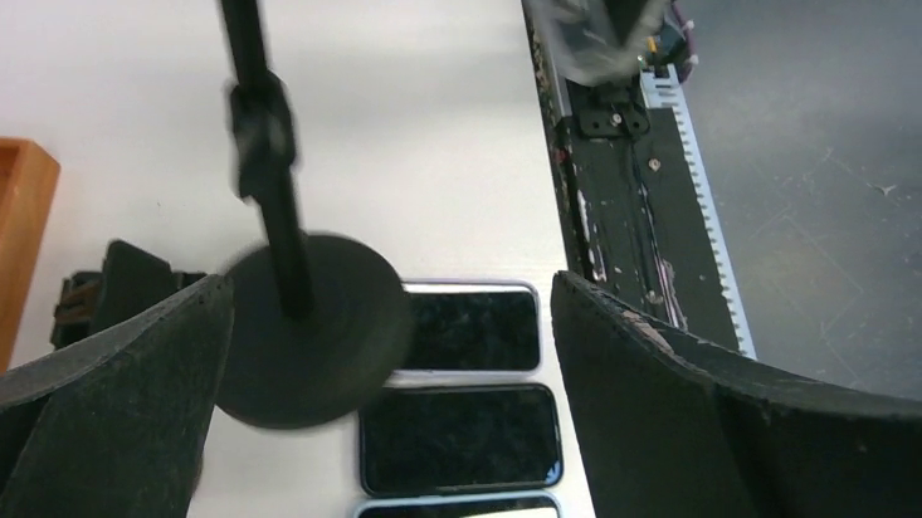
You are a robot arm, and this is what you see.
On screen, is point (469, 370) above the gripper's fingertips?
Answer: No.
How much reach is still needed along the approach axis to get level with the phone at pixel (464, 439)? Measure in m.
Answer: 0.048 metres forward.
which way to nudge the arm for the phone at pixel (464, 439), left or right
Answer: The phone at pixel (464, 439)? right.
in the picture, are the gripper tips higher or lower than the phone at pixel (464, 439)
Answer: In the picture, the gripper tips appear higher than the phone at pixel (464, 439).
